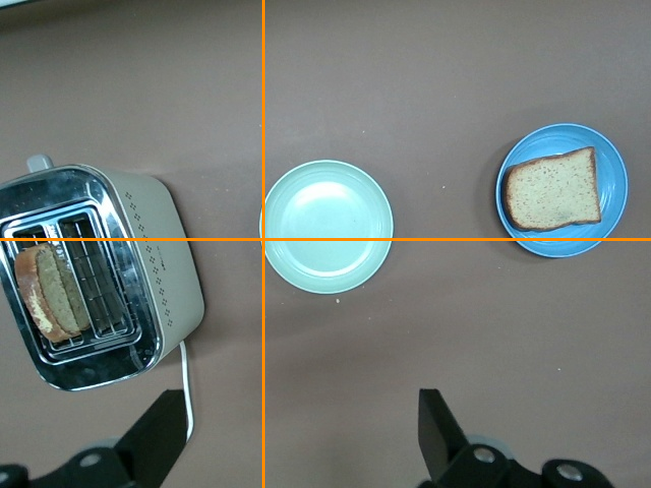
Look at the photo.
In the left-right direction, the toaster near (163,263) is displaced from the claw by 19.7 cm left.
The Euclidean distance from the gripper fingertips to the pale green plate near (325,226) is 44.6 cm.
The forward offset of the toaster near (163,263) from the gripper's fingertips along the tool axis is 32.9 cm.
